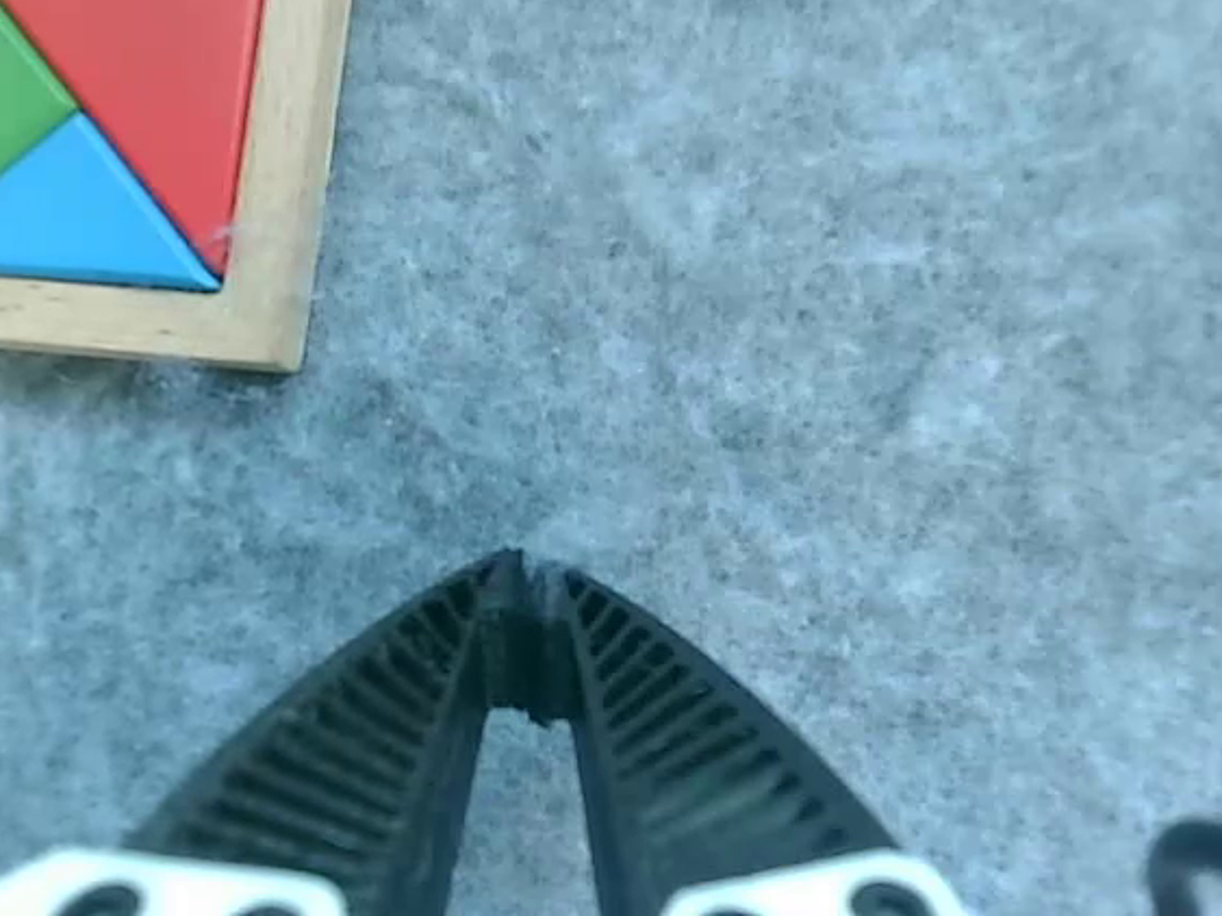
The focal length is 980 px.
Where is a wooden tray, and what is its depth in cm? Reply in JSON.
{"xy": [304, 92], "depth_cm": 13.9}
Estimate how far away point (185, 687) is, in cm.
13.6
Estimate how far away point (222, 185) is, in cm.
13.7
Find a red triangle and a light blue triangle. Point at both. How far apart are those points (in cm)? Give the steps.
Red triangle: at (146, 5), depth ≈ 14.1 cm
Light blue triangle: at (66, 224), depth ≈ 13.7 cm
Gap in the image plane ≈ 3.4 cm
Depth gap = 14.1 − 13.7 = 0.4 cm
Total distance = √(gap in the image plane² + depth gap²) = √(3.4² + 0.4²) = 3.4 cm
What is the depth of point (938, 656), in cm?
13.0
